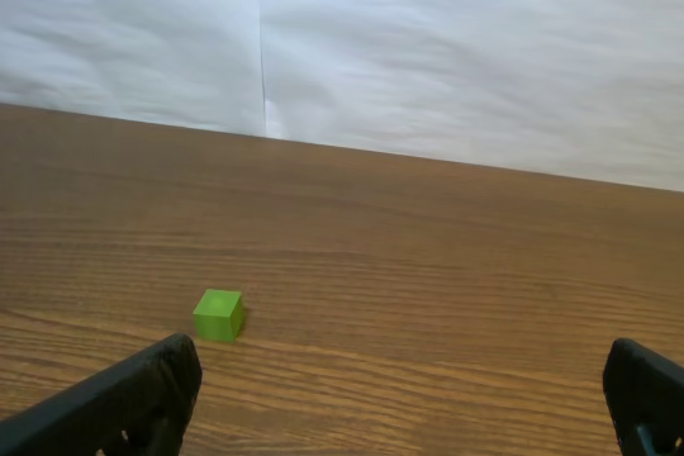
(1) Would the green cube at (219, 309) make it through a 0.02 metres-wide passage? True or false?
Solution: False
